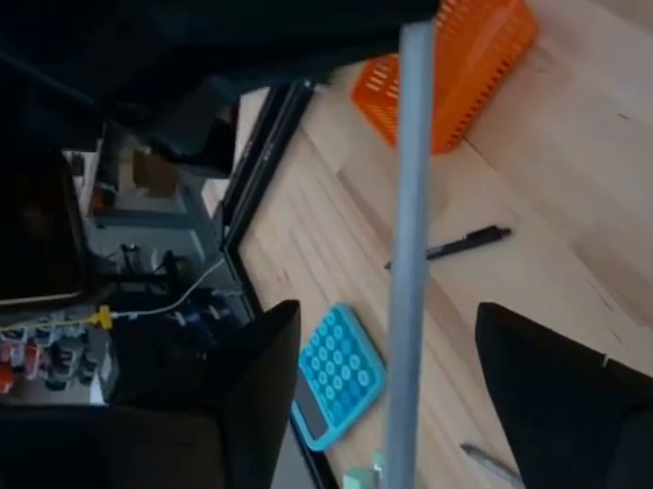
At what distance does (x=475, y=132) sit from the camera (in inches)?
14.95

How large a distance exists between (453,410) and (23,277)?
363 mm

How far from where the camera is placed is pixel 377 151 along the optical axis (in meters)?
0.48

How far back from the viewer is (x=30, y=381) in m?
2.99

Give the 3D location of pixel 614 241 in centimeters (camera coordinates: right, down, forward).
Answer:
(19.7, -0.2, 28.7)

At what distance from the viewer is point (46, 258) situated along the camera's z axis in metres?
0.12

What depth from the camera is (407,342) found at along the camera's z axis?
4.01 inches

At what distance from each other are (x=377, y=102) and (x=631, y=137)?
8.98 inches

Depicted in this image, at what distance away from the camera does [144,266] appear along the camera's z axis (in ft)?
11.39

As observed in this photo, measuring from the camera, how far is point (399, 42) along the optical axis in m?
0.10

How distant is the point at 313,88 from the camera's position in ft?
1.85

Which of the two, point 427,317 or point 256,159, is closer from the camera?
point 427,317

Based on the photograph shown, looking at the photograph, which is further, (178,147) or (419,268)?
(178,147)

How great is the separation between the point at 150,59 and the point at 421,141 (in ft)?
0.19

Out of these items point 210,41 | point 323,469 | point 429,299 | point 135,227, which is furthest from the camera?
point 135,227

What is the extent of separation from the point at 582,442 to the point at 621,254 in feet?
0.90

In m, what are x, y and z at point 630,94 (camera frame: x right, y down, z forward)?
(0.205, -0.102, 0.282)
